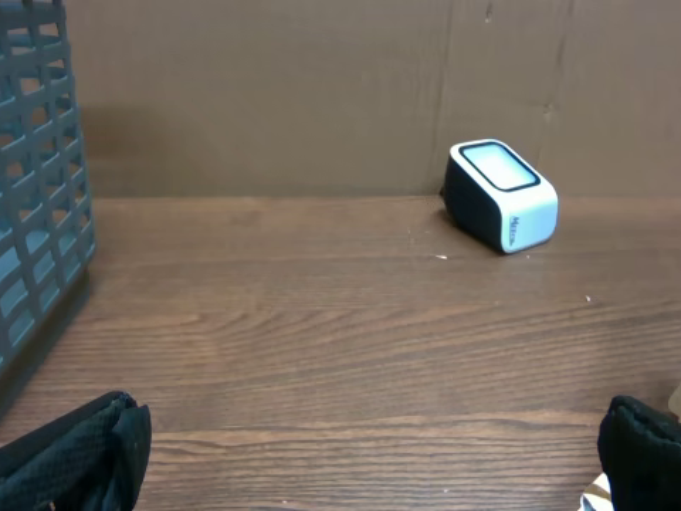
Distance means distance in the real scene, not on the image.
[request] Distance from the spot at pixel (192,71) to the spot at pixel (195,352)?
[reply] 35.2 cm
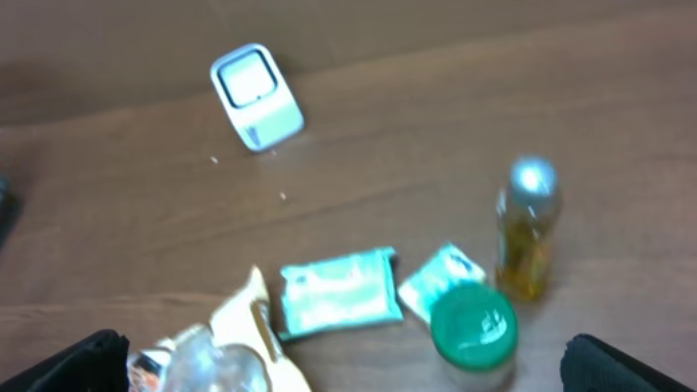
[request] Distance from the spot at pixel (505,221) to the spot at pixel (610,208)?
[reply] 18.0 cm
